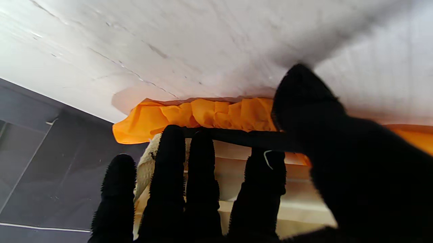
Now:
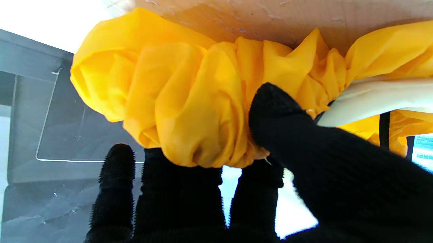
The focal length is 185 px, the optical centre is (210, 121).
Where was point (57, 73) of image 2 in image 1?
[51, 124]
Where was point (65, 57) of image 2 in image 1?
[65, 108]
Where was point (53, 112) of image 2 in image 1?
[34, 166]
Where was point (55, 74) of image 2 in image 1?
[49, 124]
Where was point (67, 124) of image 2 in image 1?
[46, 180]
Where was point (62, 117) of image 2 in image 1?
[43, 173]
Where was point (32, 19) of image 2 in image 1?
[28, 76]
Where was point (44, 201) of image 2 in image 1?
out of view
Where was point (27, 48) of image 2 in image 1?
[28, 96]
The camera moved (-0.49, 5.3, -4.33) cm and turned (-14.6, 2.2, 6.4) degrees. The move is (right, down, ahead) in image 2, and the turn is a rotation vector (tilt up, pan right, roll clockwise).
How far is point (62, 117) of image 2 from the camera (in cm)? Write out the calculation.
Match in image 1: (43, 173)
Lens distortion: small
Without the rotation = (43, 173) rotated by (14.6, -2.2, -6.4) degrees = (43, 144)
Disparity in y = 144 - 117 = 27 px
Pixels from centre = 144 - 121 = 23 px
Depth = (focal length · move down - pixels from centre · move ahead) / disparity = (185 · 5.3 - 23 · (-4.33)) / 27 = (980.5 - (-99.59)) / 27 = 1080.09 / 27 = 40.0 cm
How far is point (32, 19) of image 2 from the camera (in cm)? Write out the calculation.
Match in image 1: (28, 76)
Lens distortion: small
Without the rotation = (28, 76) rotated by (14.6, -2.2, -6.4) degrees = (-11, 43)
Disparity in x = -11 - 32 = -43 px
Pixels from centre = -11 - 210 = -221 px
Depth = (focal length · move right - pixels from centre · move ahead) / disparity = (185 · (-0.49) - (-221) · (-4.33)) / (-43) = (-90.65 - 956.93) / (-43) = -1047.58 / (-43) = 24.4 cm
